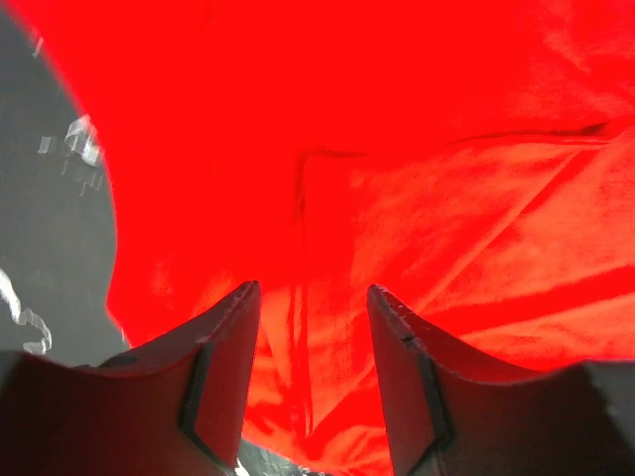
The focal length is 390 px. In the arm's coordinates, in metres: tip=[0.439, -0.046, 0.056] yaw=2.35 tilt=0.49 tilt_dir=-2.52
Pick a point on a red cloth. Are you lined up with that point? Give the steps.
Red cloth: at (322, 149)
Going straight down, the gripper lands at: (308, 254)
Error right in the image ~ 0.006 m
Error up in the image ~ 0.049 m
Image right, in the arm's axes = (cos(yaw), sin(yaw)) = (cos(2.35), sin(2.35)) = (-0.703, 0.711)
Image up, in the arm's axes = (-sin(yaw), cos(yaw)) = (-0.711, -0.703)
Move = error right * image right + error up * image up = 0.006 * (-0.703, 0.711) + 0.049 * (-0.711, -0.703) = (-0.039, -0.030) m
Goal = tip + move = (0.439, -0.046) + (-0.039, -0.030) = (0.400, -0.076) m
Distance to move = sqrt((-0.039)**2 + (-0.030)**2) = 0.049 m
Lined up (within 0.02 m)? 0.049 >= 0.02, so no
